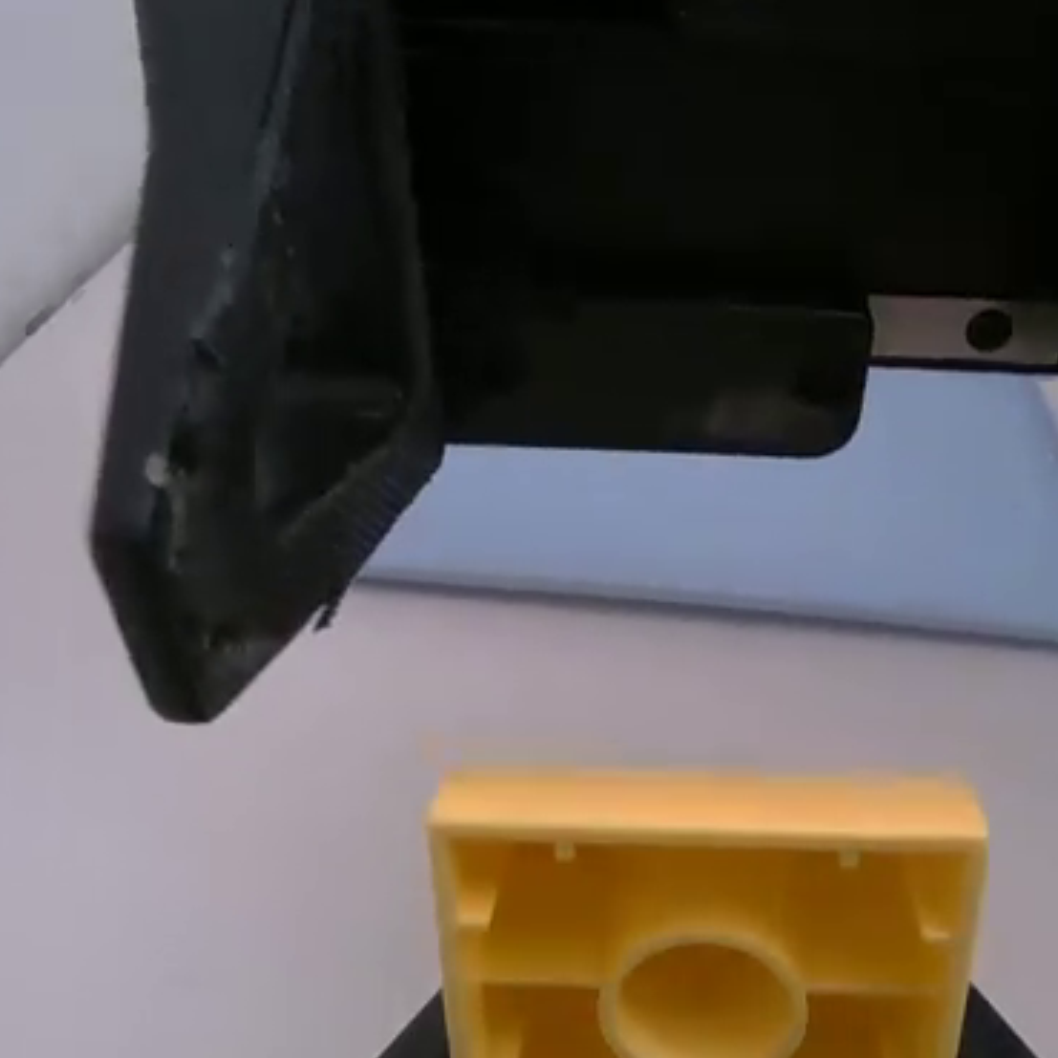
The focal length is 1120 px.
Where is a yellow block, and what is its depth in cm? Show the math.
Location: (709, 967)
Edges: (451, 1035), (956, 1035)
Size in the image = 956 - 451 = 505 px
Actual size ≈ 3.3 cm
Distance = focal length · actual size / size in the image = 1120 · 3.3 / 505 = 7.3 cm
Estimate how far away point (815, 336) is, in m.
0.128
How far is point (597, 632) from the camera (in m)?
0.461
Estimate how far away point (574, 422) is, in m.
0.135
